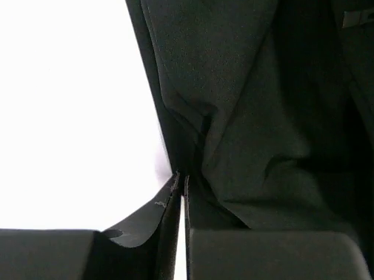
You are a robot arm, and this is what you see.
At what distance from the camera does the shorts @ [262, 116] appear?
approximately 0.146 m

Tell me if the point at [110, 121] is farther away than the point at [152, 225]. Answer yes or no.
yes

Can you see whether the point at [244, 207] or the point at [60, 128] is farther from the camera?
the point at [244, 207]

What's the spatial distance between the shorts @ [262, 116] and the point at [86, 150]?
approximately 0.087 m

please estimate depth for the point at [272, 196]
approximately 0.163 m

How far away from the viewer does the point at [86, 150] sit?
approximately 0.133 m

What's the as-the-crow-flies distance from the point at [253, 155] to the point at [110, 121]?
approximately 0.075 m

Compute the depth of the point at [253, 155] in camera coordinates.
approximately 0.153 m

